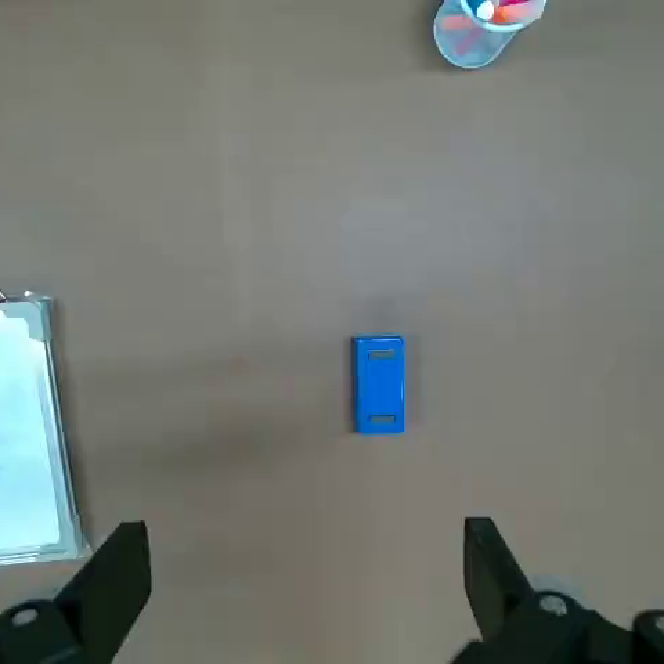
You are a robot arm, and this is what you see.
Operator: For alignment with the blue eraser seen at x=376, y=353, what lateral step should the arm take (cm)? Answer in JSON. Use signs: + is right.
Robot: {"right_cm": 4.6}
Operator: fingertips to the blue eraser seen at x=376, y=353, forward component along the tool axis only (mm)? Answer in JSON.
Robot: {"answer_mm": 429}
